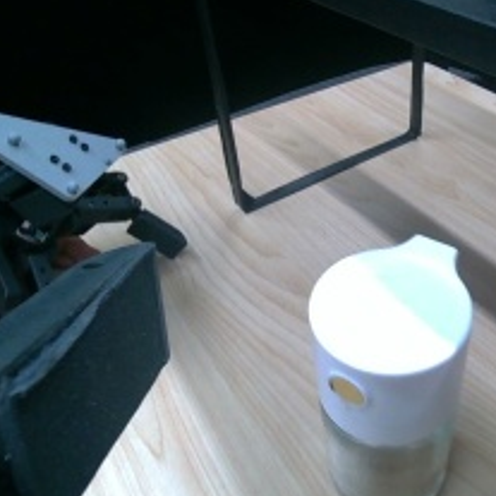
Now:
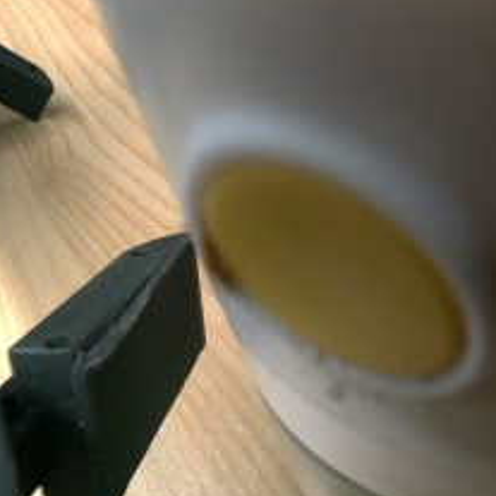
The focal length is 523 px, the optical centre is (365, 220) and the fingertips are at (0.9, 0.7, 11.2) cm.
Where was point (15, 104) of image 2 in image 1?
[163, 251]
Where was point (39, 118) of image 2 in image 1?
[174, 257]
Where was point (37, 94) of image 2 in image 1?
[177, 246]
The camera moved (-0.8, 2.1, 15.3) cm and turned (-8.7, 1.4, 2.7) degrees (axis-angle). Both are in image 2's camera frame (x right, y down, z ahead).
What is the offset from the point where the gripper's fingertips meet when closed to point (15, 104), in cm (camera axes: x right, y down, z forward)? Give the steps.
Match in image 1: (163, 251)
Lens distortion: small
Corrected for the turn = (163, 251) rotated by (8.7, -1.4, -2.7) degrees = (148, 181)
Parallax in x = 148 - 15 = 133 px
Pixels from centre = 148 - 365 = -217 px
Depth = (focal length · move right - pixels from centre · move ahead) / parallax = (523 · (-0.8) - (-217) · 15.3) / 133 = (-418.4 - (-3320.1)) / 133 = 2901.7 / 133 = 21.8 cm
Right of the camera = (x - centre x) · depth / focal length = (15 - 365) · 21.8 / 523 = -14.6 cm
Down from the camera = (y - centre y) · depth / focal length = (104 - 220) · 21.8 / 523 = -4.8 cm
From the fingertips = (right, down, depth) - fingertips = (-14.6, -4.8, 21.8) - (0.9, 0.7, 11.2) = (-15.5, -5.5, 10.6) cm
Between the fingers? no
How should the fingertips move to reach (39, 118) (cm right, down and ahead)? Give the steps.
Match in image 1: (174, 257)
Lens distortion: small
Corrected for the turn = (174, 257) rotated by (8.7, -1.4, -2.7) degrees = (160, 187)
Parallax in x = 160 - 39 = 121 px
Pixels from centre = 160 - 365 = -205 px
Depth = (focal length · move right - pixels from centre · move ahead) / parallax = (523 · (-0.8) - (-205) · 15.3) / 121 = (-418.4 - (-3136.5)) / 121 = 2718.1 / 121 = 22.5 cm
Right of the camera ≈ -14.2 cm
Down from the camera ≈ -4.4 cm
From the fingertips = (right, down, depth) - fingertips = (-14.2, -4.4, 22.5) - (0.9, 0.7, 11.2) = (-15.1, -5.1, 11.3) cm
Between the fingers? no
